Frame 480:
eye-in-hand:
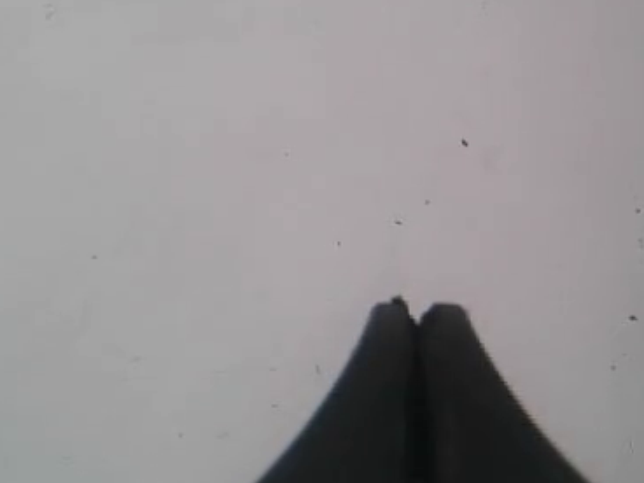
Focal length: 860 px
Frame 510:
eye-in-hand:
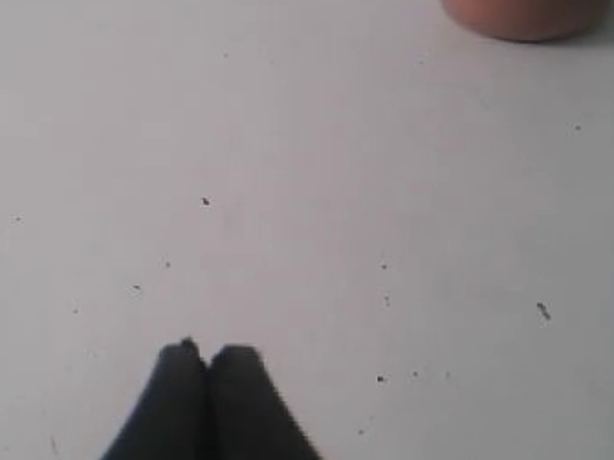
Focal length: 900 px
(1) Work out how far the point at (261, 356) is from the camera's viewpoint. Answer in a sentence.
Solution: That's 11.7 in.
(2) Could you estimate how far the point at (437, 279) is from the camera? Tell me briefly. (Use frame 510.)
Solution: Roughly 12.8 in.
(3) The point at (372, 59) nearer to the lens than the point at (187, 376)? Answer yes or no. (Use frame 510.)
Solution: no
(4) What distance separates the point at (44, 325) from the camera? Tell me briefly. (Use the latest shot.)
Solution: 12.0 in from the camera.
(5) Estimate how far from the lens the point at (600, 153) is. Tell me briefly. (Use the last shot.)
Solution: Looks like 15.1 in.
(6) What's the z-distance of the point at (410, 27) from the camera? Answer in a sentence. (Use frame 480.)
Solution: The camera is 16.5 in from the point at (410, 27).
